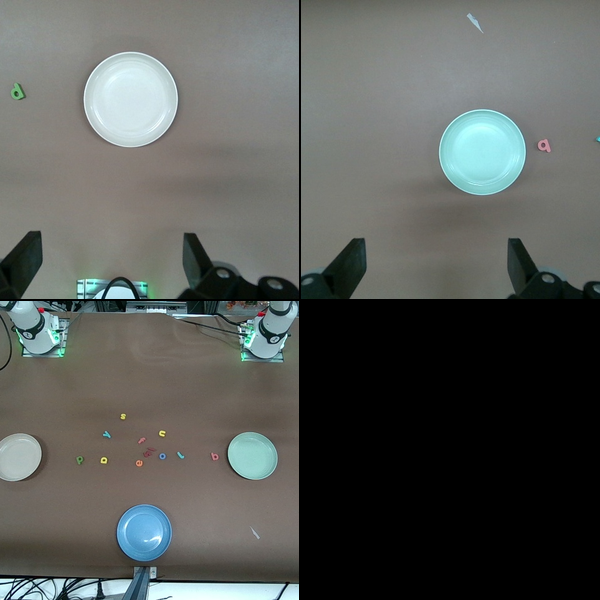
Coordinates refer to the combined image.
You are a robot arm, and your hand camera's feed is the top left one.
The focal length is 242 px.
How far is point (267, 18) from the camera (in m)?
0.490
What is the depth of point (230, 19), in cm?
49.0
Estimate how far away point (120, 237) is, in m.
0.626
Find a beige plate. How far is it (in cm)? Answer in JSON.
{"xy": [131, 100], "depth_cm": 52.8}
